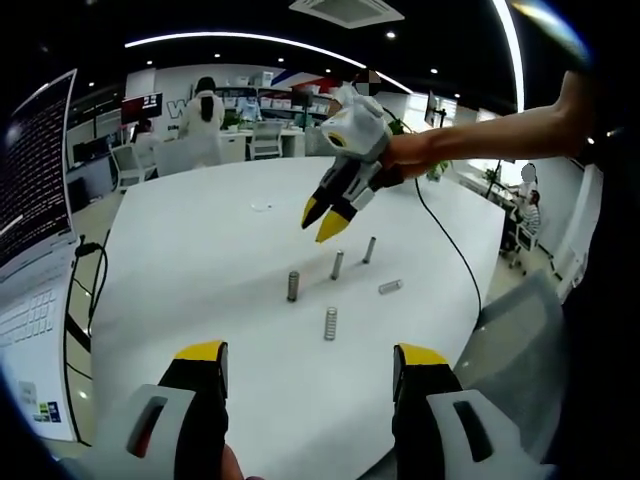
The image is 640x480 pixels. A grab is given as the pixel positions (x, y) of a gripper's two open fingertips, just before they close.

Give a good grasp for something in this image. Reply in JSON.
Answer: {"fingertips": [[280, 282], [306, 294]]}

